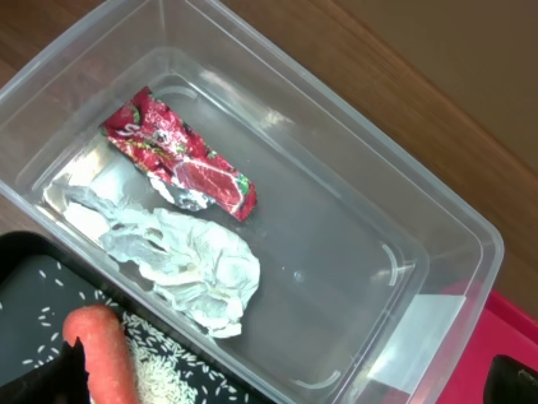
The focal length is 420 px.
lateral gap from the jaws to the red wrapper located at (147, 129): 117 millimeters left
measured depth of the carrot: 283 millimeters
the carrot left/right from fingers: 134 millimeters left
